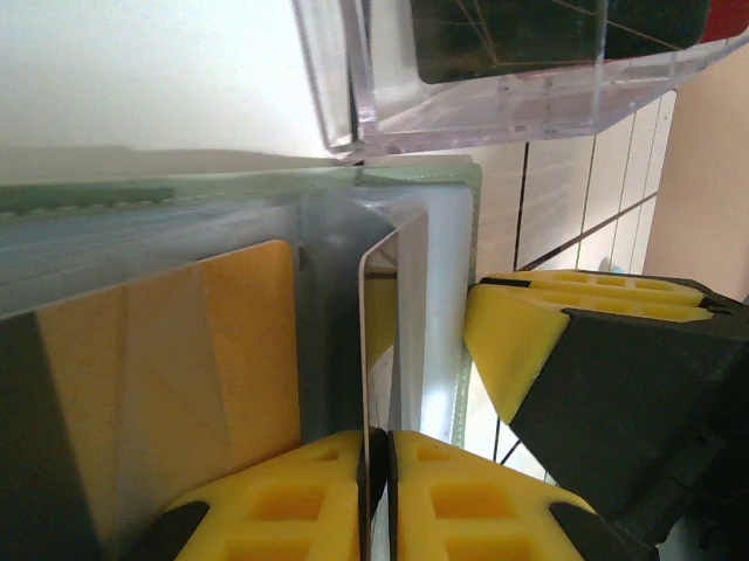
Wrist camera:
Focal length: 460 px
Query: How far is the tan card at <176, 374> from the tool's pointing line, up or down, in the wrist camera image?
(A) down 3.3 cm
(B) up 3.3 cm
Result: B
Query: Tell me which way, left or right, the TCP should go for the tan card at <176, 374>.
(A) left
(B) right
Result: A
